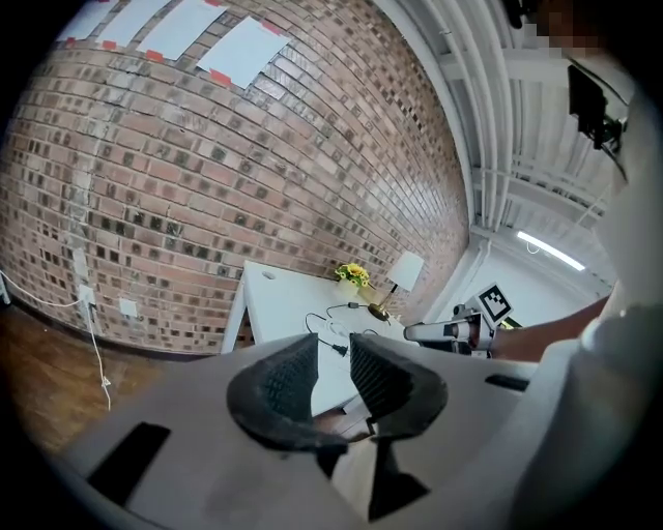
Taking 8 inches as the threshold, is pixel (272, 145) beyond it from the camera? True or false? True
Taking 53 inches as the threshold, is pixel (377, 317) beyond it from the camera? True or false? False
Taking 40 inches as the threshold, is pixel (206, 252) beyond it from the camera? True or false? False
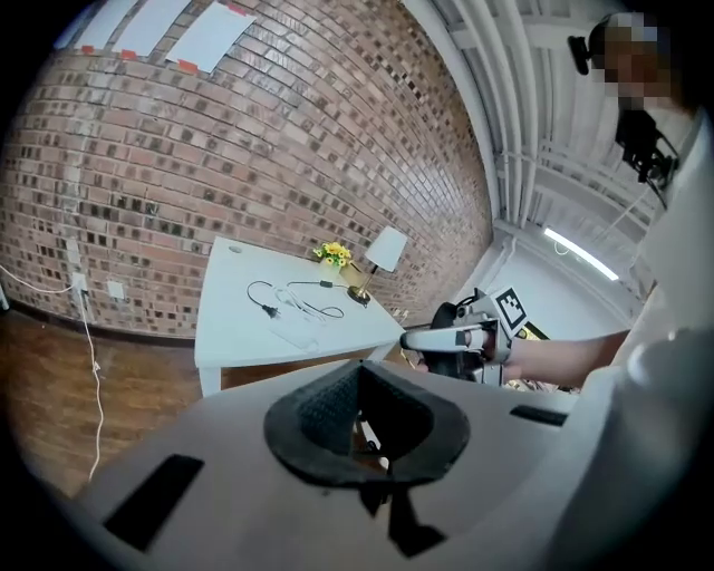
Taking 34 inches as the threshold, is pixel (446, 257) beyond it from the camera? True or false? True
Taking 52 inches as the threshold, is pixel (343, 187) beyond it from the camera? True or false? False
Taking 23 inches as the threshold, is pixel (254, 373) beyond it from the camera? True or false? True
